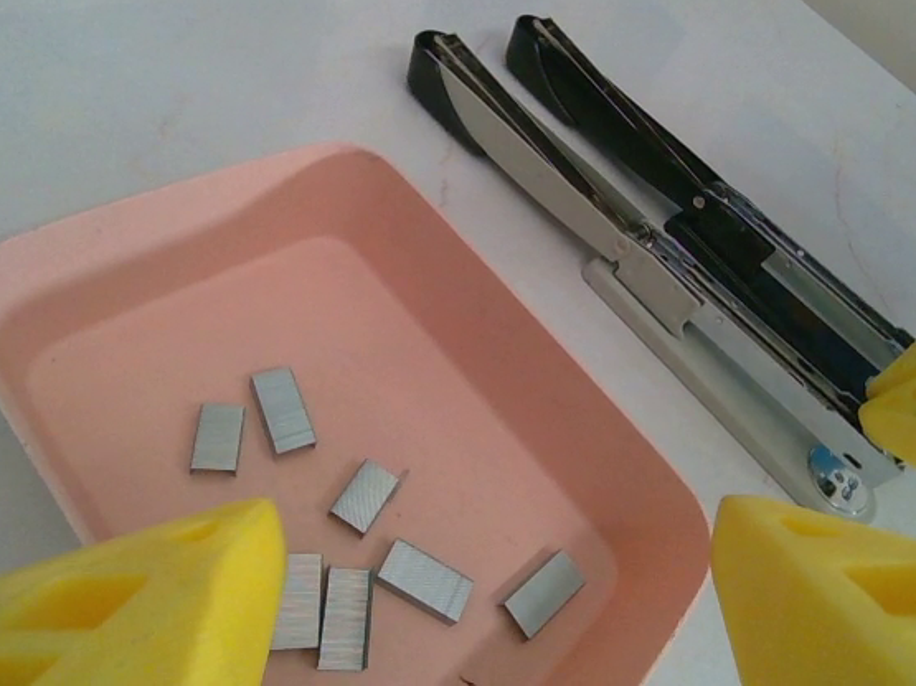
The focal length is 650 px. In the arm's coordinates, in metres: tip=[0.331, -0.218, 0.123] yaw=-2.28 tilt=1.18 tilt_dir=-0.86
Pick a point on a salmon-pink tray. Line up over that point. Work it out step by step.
Salmon-pink tray: pixel (157, 216)
Where the gripper would land: (361, 665)
Gap right in the picture ≈ -0.081 m
Gap up in the picture ≈ 0.105 m
Picture right, in the arm's axes = (cos(yaw), sin(yaw)) = (cos(-2.28), sin(-2.28)) = (-0.651, -0.759)
Picture up, in the arm's axes = (-sin(yaw), cos(yaw)) = (0.759, -0.651)
Move = gap right × picture right + gap up × picture up = -0.081 × (-0.651, -0.759) + 0.105 × (0.759, -0.651) = (0.132, -0.007) m
Target = tip + move = (0.331, -0.218) + (0.132, -0.007) = (0.463, -0.225) m
Length of the move = √(0.132² + (-0.007)²) = 0.132 m
Already lined up (within 0.02 m)? 0.132 ≥ 0.02, so no
